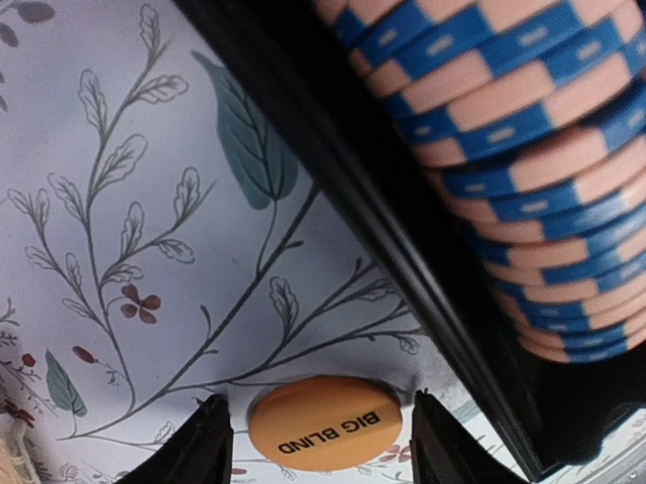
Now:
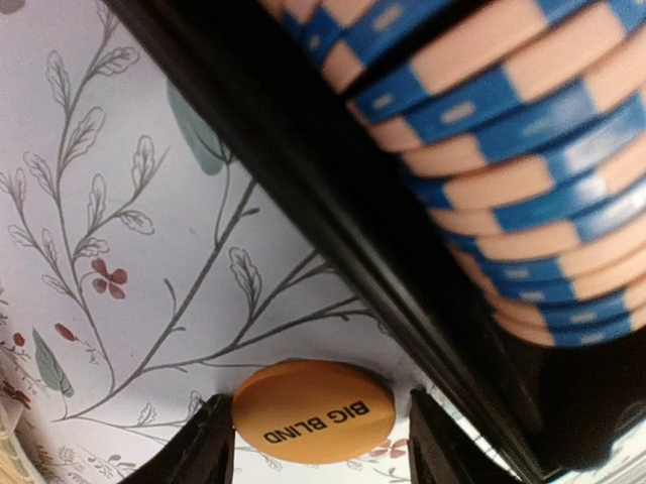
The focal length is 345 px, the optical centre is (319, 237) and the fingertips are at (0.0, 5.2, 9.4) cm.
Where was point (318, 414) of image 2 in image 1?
[333, 425]
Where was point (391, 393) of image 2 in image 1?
[399, 403]
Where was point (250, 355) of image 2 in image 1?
[279, 374]
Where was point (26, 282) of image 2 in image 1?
[43, 305]
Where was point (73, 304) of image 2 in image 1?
[96, 327]
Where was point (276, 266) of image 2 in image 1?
[314, 294]
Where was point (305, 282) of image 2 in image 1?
[339, 308]
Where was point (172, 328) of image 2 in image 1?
[203, 351]
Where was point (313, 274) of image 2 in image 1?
[348, 300]
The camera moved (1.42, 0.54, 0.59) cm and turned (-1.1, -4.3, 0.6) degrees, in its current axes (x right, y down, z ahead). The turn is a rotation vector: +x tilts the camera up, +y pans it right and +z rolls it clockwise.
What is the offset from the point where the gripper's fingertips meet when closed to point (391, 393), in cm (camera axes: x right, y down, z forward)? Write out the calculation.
Same point in image 1: (399, 403)
Lens distortion: too large to triangulate
Depth by eye ≈ 8.9 cm
Right of the camera ≈ 2.0 cm
Down from the camera ≈ 4.4 cm
Offset = (right, down, depth) - fingertips = (2.0, 4.4, 8.9) - (0.0, 5.2, 9.4) = (2.0, -0.8, -0.5) cm
Between the fingers? yes
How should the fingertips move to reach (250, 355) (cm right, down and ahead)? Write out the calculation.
Same point in image 1: (279, 374)
Lens distortion: small
Without the rotation = (279, 374) rotated by (1.1, 4.3, -0.6) degrees = (307, 366)
Parallax in x = 307 - 250 = 57 px
Pixels from centre = 307 - 319 = -12 px
Depth = (focal length * move right - pixels from centre * move ahead) / parallax = (345 * 1.42 - (-12) * 0.59) / 57 = (489.9 - (-7.08)) / 57 = 496.98 / 57 = 8.7 cm
Right of the camera ≈ -1.8 cm
Down from the camera ≈ 3.2 cm
Offset = (right, down, depth) - fingertips = (-1.8, 3.2, 8.7) - (0.0, 5.2, 9.4) = (-1.8, -2.0, -0.7) cm
Between the fingers? no
